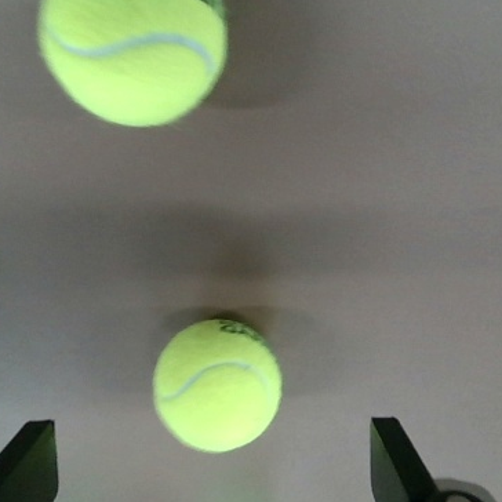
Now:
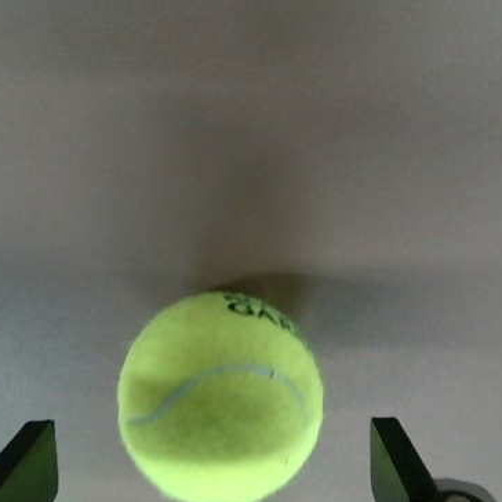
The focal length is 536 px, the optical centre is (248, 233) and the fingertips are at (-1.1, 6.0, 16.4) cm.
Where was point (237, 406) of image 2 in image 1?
[226, 387]
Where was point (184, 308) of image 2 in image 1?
[193, 329]
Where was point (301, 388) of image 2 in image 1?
[264, 376]
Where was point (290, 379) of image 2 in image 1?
[257, 371]
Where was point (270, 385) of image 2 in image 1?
[245, 375]
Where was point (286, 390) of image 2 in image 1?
[254, 378]
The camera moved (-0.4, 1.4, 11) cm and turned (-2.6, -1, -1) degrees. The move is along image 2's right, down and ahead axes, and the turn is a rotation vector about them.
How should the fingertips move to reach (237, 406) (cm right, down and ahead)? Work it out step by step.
In image 1: (226, 387)
Lens distortion: small
With the camera's turn undone = (226, 387) rotated by (2.6, 1, 1) degrees = (233, 361)
Parallax in y = 361 - 406 = -45 px
Pixels from centre = 361 - 233 = 128 px
Depth = (focal length * move down - pixels from centre * move ahead) / parallax = (536 * 1.4 - 128 * 11) / (-45) = (750.4 - 1408) / (-45) = -657.6 / (-45) = 14.6 cm
Right of the camera = (x - centre x) * depth / focal length = (237 - 248) * 14.6 / 536 = -0.3 cm
Down from the camera = (y - centre y) * depth / focal length = (406 - 233) * 14.6 / 536 = 4.7 cm
Offset = (right, down, depth) - fingertips = (-0.3, 4.7, 14.6) - (-1.1, 6.0, 16.4) = (0.8, -1.3, -1.8) cm
Would closing now pinch that exact spot? maybe
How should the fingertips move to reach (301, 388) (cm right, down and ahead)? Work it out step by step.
In image 1: (264, 376)
Lens distortion: small
With the camera's turn undone = (264, 376) rotated by (2.6, 1, 1) degrees = (271, 351)
Parallax in y = 351 - 388 = -37 px
Pixels from centre = 351 - 233 = 118 px
Depth = (focal length * move down - pixels from centre * move ahead) / parallax = (536 * 1.4 - 118 * 11) / (-37) = (750.4 - 1298) / (-37) = -547.6 / (-37) = 14.8 cm
Right of the camera = (x - centre x) * depth / focal length = (301 - 248) * 14.8 / 536 = 1.5 cm
Down from the camera = (y - centre y) * depth / focal length = (388 - 233) * 14.8 / 536 = 4.3 cm
Offset = (right, down, depth) - fingertips = (1.5, 4.3, 14.8) - (-1.1, 6.0, 16.4) = (2.6, -1.7, -1.6) cm
Would closing now pinch that exact spot? maybe
